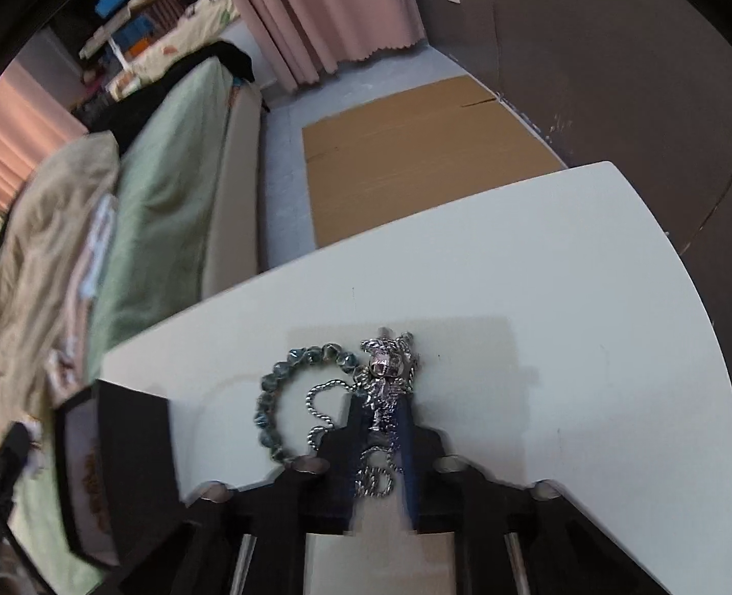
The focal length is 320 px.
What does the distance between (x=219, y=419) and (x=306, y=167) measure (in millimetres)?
936

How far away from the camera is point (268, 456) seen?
0.455ft

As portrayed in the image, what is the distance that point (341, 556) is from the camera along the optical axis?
0.351 feet

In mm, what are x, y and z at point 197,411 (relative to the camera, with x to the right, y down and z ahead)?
(-104, 67, 164)

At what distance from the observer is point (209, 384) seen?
16.8 cm

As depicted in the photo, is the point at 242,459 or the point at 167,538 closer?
the point at 167,538

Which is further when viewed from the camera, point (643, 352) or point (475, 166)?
point (475, 166)

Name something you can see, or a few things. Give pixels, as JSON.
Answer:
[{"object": "silver chain", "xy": [385, 371]}]

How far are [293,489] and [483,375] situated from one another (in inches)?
3.53

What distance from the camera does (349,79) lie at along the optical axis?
45.99 inches

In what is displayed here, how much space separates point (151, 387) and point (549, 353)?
9.81 inches

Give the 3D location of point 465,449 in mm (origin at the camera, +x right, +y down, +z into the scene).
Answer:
(40, 61, 113)

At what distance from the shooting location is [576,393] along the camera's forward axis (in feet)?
0.344

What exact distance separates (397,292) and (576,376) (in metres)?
0.093

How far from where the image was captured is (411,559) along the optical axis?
3.86 inches

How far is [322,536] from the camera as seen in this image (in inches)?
4.47

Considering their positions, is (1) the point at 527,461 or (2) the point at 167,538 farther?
(1) the point at 527,461

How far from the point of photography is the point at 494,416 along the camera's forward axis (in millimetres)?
115
